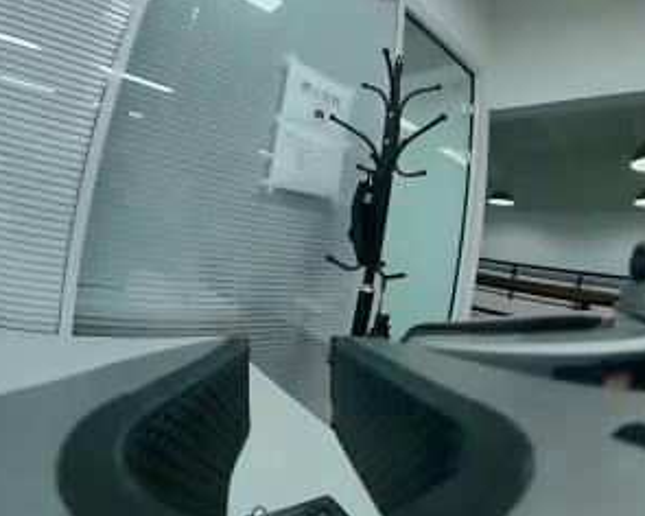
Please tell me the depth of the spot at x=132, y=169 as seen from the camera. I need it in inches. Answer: about 30.6 inches
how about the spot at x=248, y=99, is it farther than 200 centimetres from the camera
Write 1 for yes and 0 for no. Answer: 0
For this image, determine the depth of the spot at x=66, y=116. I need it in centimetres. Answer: about 62.9 centimetres
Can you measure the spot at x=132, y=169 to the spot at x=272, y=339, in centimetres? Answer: about 73.8 centimetres
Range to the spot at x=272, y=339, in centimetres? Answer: about 118.4 centimetres
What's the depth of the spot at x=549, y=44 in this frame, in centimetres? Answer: about 167.8 centimetres
